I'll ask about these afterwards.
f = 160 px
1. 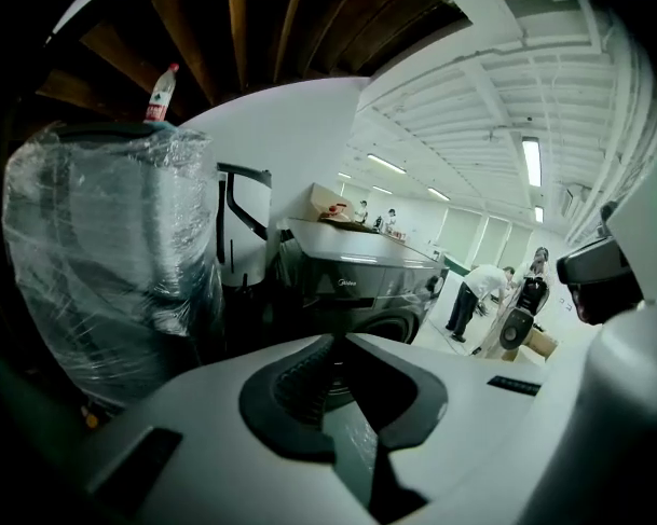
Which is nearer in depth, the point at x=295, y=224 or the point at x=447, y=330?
point at x=295, y=224

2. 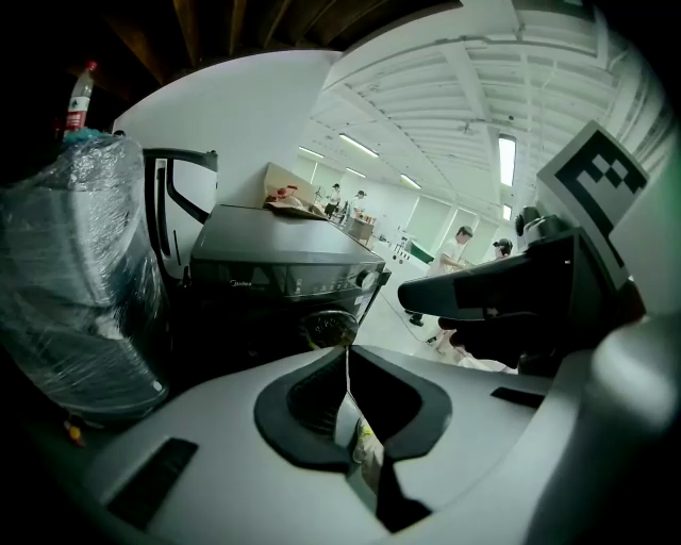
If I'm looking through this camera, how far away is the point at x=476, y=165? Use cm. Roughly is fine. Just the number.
225

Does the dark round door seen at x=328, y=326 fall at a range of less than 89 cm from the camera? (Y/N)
Y.

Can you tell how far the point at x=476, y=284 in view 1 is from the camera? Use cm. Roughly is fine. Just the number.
159

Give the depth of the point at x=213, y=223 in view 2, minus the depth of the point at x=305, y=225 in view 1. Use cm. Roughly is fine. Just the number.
-25

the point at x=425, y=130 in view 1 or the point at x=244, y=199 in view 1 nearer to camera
point at x=244, y=199 in view 1

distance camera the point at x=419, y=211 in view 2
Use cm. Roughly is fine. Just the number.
586

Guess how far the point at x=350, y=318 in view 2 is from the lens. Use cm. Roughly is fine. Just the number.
56

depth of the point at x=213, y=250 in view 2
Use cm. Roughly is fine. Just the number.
29

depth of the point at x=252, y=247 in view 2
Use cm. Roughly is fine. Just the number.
36

